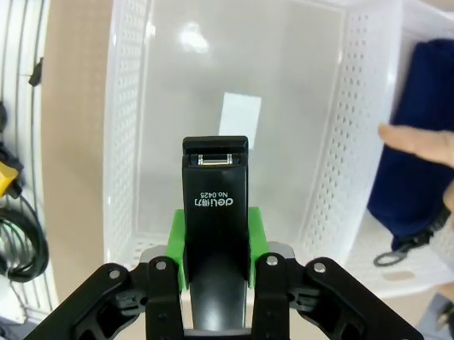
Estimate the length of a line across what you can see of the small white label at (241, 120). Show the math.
Real size ≈ 3.6 cm
Edge pixels: (220, 117), (257, 123)
Size in the image = √((257 - 220)² + (123 - 117)²) = 37 px
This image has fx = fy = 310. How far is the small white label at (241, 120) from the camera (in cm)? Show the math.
Depth = focal length · real size / size in the image = 310 · 3.6 / 37 = 30.2 cm
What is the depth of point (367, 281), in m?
0.287
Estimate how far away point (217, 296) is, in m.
0.122
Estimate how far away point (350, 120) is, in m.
0.265
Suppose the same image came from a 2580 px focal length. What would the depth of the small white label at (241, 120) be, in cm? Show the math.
Depth = focal length · real size / size in the image = 2580 · 3.6 / 37 = 251.0 cm
